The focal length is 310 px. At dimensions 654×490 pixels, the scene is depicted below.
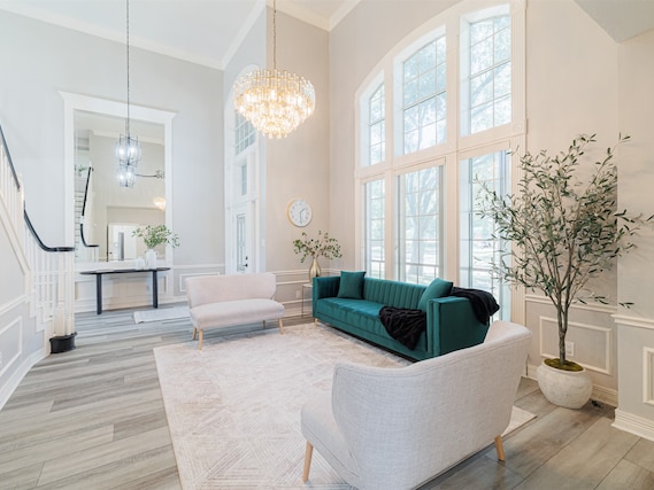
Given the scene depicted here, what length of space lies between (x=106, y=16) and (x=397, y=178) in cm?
611

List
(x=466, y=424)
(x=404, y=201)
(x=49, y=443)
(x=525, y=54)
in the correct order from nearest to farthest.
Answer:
1. (x=466, y=424)
2. (x=49, y=443)
3. (x=525, y=54)
4. (x=404, y=201)

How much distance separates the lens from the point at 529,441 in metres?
2.16

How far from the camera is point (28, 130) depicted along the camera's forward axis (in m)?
5.20

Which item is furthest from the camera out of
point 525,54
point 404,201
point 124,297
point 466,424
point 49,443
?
point 124,297

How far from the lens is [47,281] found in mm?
3578

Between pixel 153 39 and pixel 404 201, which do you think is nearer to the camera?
pixel 404 201

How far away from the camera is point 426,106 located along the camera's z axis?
4.35m

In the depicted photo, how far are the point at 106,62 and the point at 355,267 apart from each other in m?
6.33

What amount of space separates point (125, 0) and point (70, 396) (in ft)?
20.4

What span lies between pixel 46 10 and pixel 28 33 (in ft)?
1.75

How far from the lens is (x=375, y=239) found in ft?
17.0

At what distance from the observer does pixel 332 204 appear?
5.93m

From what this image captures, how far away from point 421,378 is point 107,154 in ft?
24.2

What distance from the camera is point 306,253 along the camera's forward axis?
18.4 feet

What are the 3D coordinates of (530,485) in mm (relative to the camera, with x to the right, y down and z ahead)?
(1110, 1324, 1760)

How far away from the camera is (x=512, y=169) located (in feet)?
10.9

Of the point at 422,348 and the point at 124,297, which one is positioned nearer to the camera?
the point at 422,348

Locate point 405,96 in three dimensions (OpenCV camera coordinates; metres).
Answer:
(1.16, -2.23, 4.71)

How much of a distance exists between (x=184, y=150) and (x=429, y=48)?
5.15 meters

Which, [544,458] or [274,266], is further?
[274,266]

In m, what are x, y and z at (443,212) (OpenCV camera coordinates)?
(1.48, -0.42, 4.06)

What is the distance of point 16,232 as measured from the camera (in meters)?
2.85
